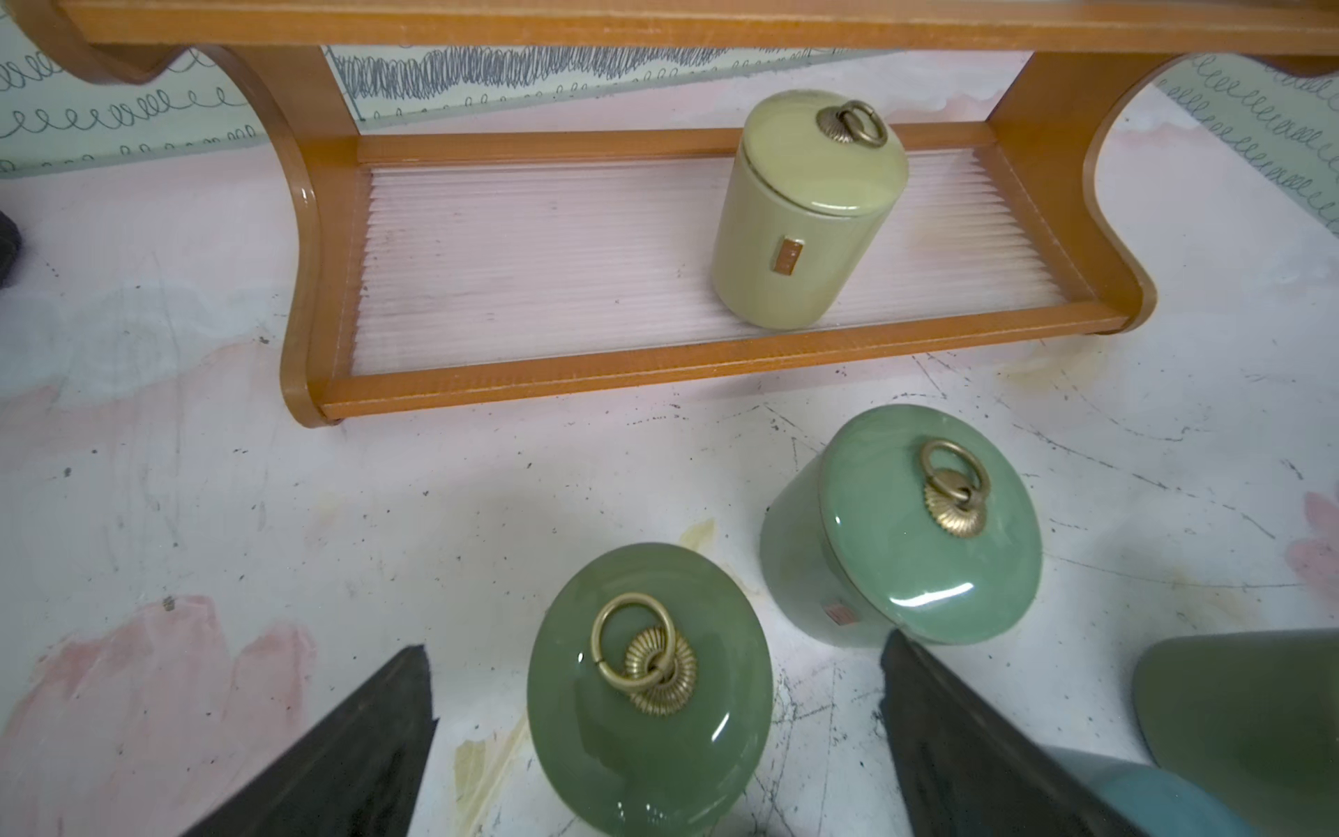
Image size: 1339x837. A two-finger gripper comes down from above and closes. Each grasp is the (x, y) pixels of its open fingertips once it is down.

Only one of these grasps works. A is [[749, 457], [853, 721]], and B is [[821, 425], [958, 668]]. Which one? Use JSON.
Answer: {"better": "B", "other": "slips"}

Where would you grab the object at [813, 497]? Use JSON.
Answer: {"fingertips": [[843, 416], [978, 656]]}

